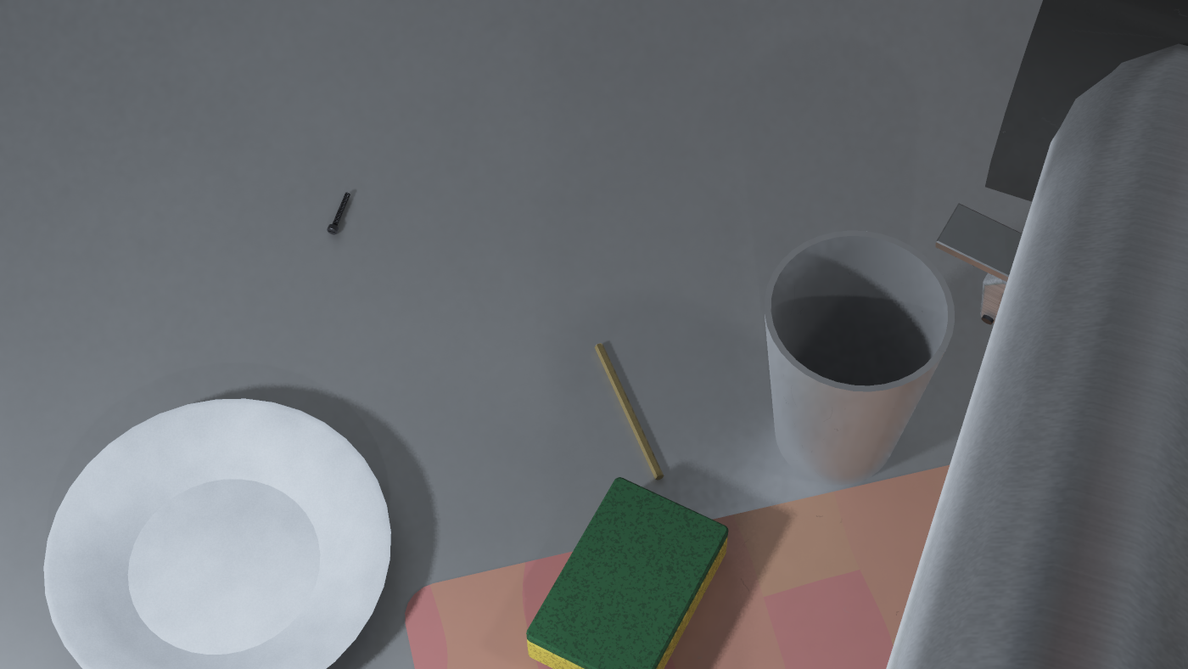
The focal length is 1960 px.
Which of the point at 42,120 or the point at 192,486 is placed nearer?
the point at 192,486

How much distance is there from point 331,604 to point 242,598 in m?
0.044

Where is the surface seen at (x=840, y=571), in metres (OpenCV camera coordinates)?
(0.116, 0.112, 0.927)

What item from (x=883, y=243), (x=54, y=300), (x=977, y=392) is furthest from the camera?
(x=54, y=300)

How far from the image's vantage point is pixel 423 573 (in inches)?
36.61

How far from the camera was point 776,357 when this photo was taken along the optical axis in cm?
87.2

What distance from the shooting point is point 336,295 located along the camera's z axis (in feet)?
3.317

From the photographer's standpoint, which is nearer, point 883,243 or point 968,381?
point 883,243

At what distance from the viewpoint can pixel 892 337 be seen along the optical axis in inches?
36.70

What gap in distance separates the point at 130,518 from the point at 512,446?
18.7 cm

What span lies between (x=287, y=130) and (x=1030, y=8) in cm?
42.0

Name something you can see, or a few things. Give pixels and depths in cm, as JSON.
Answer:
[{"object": "bolt", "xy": [337, 218], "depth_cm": 103.1}]

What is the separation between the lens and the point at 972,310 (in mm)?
1003

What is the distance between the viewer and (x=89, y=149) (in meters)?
1.061

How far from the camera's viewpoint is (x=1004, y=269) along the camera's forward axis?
2.288 ft

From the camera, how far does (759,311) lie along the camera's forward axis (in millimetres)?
1004

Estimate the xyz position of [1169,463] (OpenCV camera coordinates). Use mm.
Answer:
(112, 25, 384)

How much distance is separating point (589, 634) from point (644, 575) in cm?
3.8
